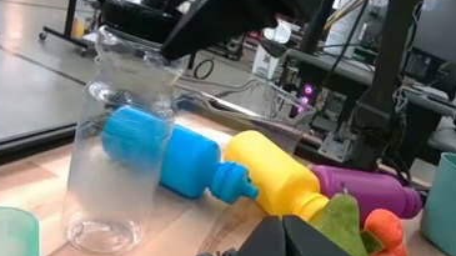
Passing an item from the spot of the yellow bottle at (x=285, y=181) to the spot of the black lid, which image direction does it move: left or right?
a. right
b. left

b.

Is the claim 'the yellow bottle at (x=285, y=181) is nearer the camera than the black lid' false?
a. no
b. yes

b.

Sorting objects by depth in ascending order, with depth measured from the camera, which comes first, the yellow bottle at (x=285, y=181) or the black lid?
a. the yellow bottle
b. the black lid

b.

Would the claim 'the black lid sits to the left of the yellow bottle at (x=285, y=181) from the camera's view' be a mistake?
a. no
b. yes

a.

